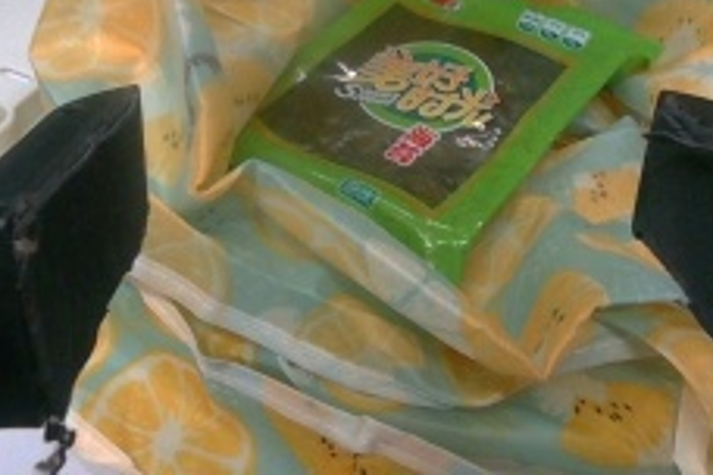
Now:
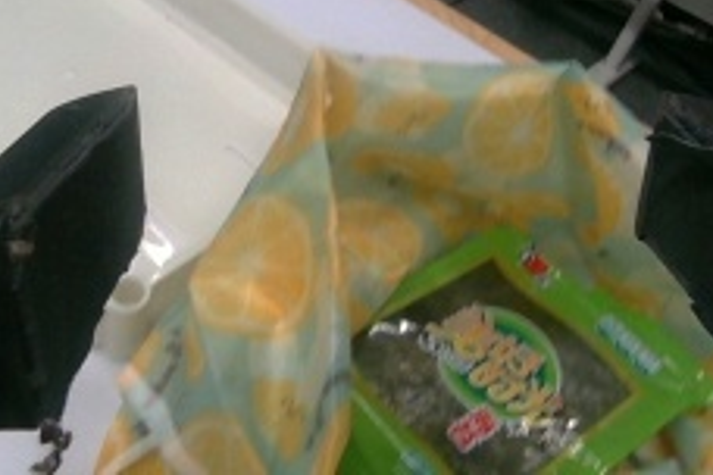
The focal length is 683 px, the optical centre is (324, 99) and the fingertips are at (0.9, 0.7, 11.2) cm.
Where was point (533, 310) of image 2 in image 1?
[449, 33]
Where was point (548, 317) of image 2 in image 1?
[466, 32]
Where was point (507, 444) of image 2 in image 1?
[449, 147]
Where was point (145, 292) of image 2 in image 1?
[7, 113]
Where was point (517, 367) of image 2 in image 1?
[445, 83]
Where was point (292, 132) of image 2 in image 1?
out of view
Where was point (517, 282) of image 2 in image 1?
[428, 15]
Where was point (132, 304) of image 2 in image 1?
out of view
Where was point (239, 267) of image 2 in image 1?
[79, 21]
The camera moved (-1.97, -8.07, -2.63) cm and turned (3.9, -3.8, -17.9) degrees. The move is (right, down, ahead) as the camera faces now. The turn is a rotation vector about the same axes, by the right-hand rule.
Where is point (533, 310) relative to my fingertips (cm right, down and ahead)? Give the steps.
Same point in image 1: (449, 33)
Lens distortion: small
Without the rotation = (449, 33) rotated by (-3.9, 3.8, 17.9) degrees = (503, 127)
Parallax in y = 127 − 310 = -183 px
Pixels from centre = 127 − 99 = 28 px
Depth = (focal length × move down − pixels from centre × move ahead) / parallax = (683 × (-8.07) − 28 × (-2.63)) / (-183) = (-5511.81 − (-73.64)) / (-183) = -5438.17 / (-183) = 29.7 cm
Right of the camera = (x − centre x) × depth / focal length = (533 − 324) × 29.7 / 683 = 9.1 cm
Down from the camera = (y − centre y) × depth / focal length = (310 − 99) × 29.7 / 683 = 9.2 cm
From the fingertips = (right, down, depth) − fingertips = (9.1, 9.2, 29.7) − (0.9, 0.7, 11.2) = (8.2, 8.5, 18.5) cm
Between the fingers? no
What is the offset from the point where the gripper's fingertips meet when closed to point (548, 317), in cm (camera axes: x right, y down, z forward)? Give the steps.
Same point in image 1: (466, 32)
Lens distortion: small
Without the rotation = (466, 32) rotated by (-3.9, 3.8, 17.9) degrees = (520, 132)
Parallax in y = 132 − 317 = -185 px
Pixels from centre = 132 − 99 = 33 px
Depth = (focal length × move down − pixels from centre × move ahead) / parallax = (683 × (-8.07) − 33 × (-2.63)) / (-185) = (-5511.81 − (-86.79)) / (-185) = -5425.02 / (-185) = 29.3 cm
Right of the camera = (x − centre x) × depth / focal length = (548 − 324) × 29.3 / 683 = 9.6 cm
Down from the camera = (y − centre y) × depth / focal length = (317 − 99) × 29.3 / 683 = 9.4 cm
From the fingertips = (right, down, depth) − fingertips = (9.6, 9.4, 29.3) − (0.9, 0.7, 11.2) = (8.7, 8.7, 18.1) cm
Between the fingers? no
